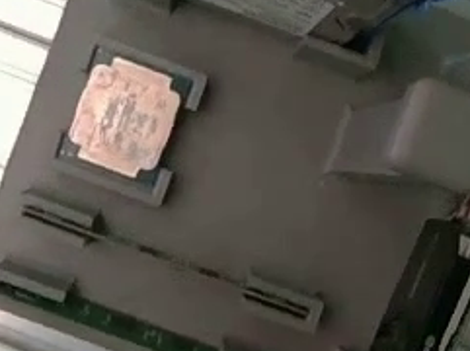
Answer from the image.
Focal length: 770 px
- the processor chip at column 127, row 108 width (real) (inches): 1.7
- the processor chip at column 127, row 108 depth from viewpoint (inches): 13.7
